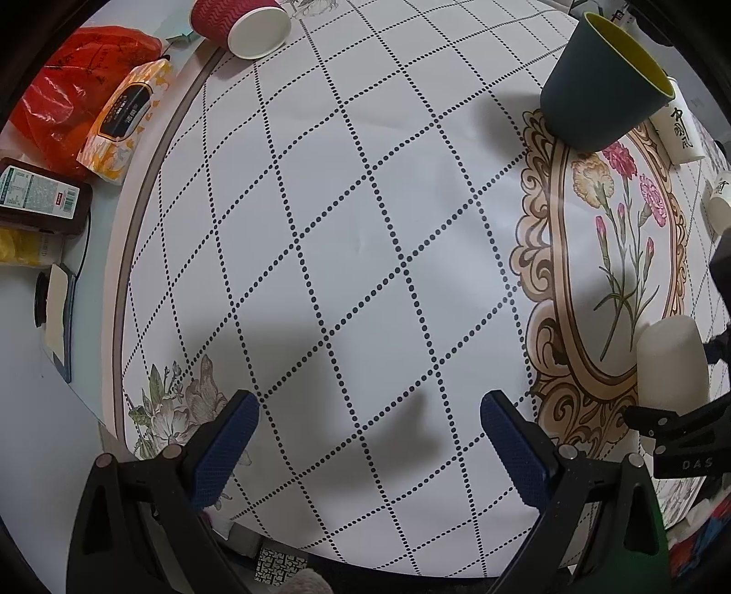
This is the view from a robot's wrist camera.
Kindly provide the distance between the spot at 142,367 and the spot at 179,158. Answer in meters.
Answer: ~0.195 m
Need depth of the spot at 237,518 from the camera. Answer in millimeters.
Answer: ~183 mm
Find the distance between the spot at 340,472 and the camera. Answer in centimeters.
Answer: ~17.2 cm
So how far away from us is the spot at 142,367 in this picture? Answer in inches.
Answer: ~7.6 in
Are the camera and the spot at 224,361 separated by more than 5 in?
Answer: yes
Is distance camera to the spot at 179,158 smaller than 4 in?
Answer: no
